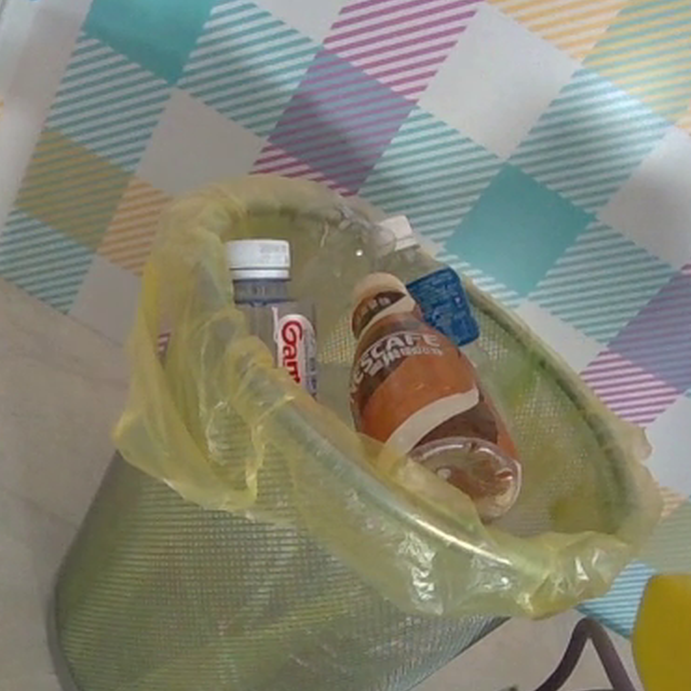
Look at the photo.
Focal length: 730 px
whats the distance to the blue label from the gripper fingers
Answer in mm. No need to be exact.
About 364 millimeters.

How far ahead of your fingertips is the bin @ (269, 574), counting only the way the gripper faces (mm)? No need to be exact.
About 177 millimeters.

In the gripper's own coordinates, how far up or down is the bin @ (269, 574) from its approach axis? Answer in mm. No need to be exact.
Down: 163 millimeters.

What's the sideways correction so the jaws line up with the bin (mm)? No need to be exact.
Right: 3 millimeters.

